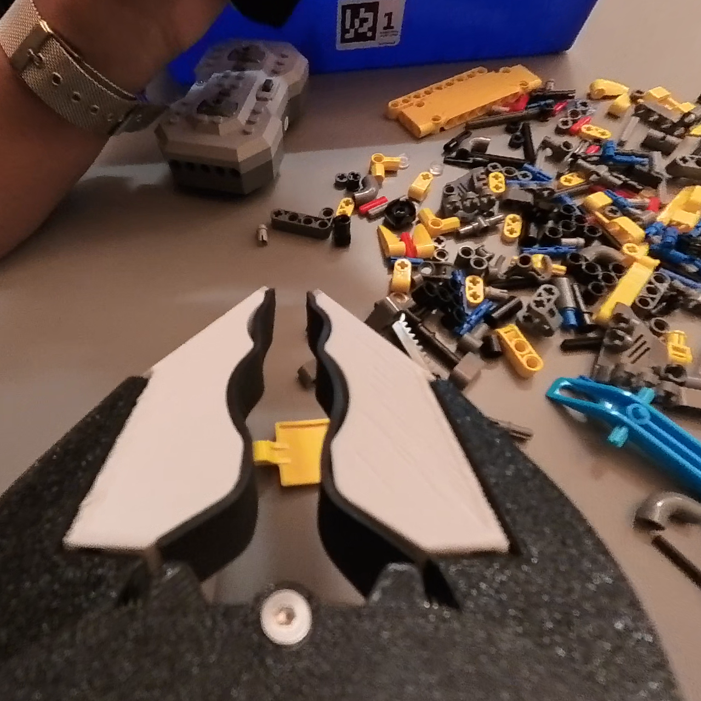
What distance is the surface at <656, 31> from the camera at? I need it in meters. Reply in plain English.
The distance between the lens and the surface at <656, 31> is 0.325 meters.

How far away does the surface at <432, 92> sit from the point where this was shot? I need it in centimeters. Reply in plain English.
The estimated depth of the surface at <432, 92> from the camera is 27.4 centimeters.

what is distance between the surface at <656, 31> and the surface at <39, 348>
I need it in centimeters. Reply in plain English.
The actual distance between the surface at <656, 31> and the surface at <39, 348> is close to 43.4 centimeters.

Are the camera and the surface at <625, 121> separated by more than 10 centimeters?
Yes

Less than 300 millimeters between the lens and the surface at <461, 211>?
Yes

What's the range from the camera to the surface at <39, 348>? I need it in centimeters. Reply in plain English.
The surface at <39, 348> sits 18.6 centimeters from the camera.

